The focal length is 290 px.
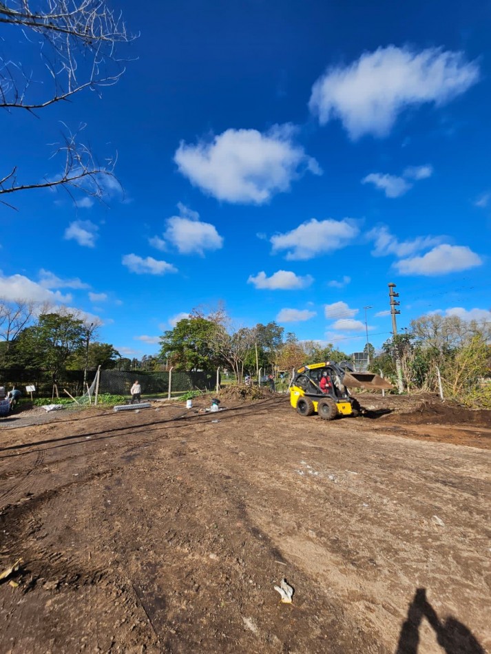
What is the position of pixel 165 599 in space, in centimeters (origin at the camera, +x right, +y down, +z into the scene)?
(-59, 200, 212)

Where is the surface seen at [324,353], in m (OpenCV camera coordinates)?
(10.07, 3.37, 36.75)

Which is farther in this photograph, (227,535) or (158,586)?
(227,535)

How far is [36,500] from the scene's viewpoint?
3.82 meters

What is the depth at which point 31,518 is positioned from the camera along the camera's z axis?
11.0ft

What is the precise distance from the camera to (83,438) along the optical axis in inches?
297

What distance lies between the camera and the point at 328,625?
1.93 meters

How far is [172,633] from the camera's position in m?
1.84

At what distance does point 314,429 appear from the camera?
8.29 m

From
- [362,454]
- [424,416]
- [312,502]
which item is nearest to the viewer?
[312,502]

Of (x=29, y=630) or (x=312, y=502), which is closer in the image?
(x=29, y=630)

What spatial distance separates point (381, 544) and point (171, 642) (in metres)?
2.04

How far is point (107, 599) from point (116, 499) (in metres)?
1.86

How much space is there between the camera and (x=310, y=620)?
77.1 inches

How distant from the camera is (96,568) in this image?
7.99ft

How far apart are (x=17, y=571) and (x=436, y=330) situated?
2919cm

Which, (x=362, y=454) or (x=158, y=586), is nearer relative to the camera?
(x=158, y=586)

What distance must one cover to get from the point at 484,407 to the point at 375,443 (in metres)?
6.62

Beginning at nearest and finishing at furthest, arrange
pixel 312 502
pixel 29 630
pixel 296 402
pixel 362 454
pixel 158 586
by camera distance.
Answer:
1. pixel 29 630
2. pixel 158 586
3. pixel 312 502
4. pixel 362 454
5. pixel 296 402

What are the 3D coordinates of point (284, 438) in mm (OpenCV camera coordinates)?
(954, 2768, 7145)

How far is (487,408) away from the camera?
1012 cm

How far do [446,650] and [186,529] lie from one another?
7.38ft

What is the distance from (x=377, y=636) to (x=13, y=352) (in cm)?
2350
